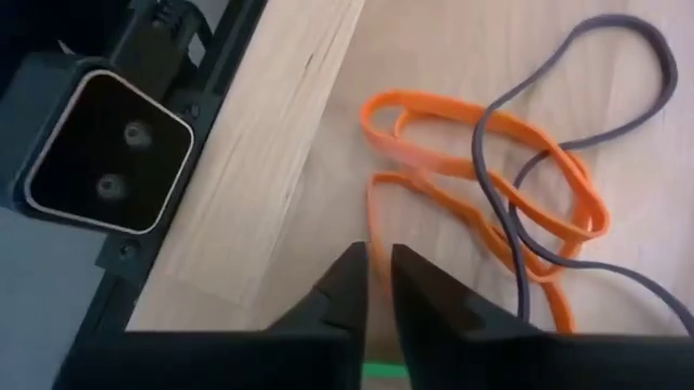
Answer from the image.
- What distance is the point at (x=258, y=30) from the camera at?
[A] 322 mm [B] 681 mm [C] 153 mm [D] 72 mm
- C
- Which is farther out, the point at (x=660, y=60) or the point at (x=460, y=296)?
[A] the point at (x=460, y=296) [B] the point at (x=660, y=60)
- B
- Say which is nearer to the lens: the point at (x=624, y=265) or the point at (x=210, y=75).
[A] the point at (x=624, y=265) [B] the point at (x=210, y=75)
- A
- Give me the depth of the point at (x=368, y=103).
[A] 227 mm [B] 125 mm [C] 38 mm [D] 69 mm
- B
